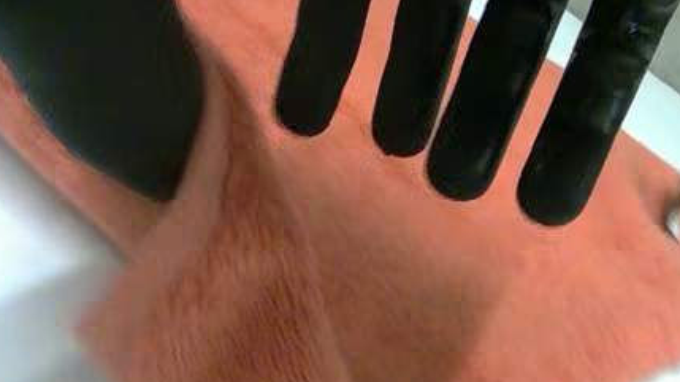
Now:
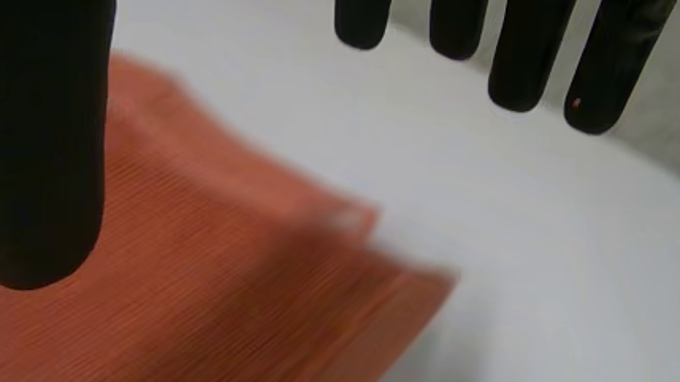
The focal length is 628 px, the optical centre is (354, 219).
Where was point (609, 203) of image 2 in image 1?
out of view
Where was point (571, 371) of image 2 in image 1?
out of view
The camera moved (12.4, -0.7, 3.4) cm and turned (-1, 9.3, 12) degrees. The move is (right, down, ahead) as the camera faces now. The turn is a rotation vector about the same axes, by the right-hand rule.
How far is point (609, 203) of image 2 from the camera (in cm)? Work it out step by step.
In image 1: out of view, so can't triangulate
Depth ≈ 47.2 cm
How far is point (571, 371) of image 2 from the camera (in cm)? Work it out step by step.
In image 1: out of view, so can't triangulate
Depth ≈ 29.0 cm
